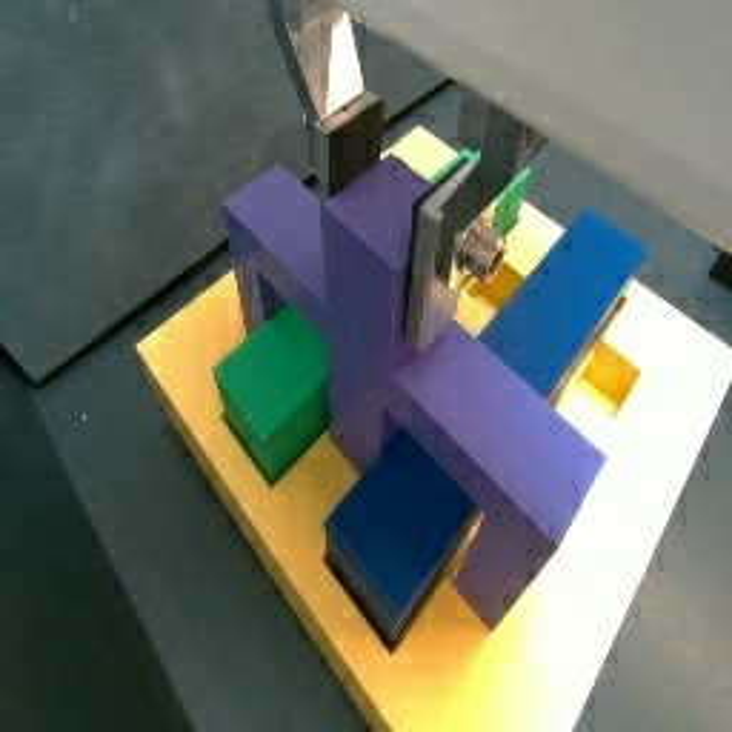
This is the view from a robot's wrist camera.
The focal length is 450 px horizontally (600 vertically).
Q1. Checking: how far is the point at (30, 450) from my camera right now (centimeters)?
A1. 23.9 centimeters

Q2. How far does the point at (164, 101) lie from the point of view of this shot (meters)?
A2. 0.315 meters

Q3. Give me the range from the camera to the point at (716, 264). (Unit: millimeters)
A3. 337 millimeters

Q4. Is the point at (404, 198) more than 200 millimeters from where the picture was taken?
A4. No

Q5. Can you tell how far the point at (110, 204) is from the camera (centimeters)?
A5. 29.9 centimeters

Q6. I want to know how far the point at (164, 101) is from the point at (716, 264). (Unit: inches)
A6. 16.5 inches

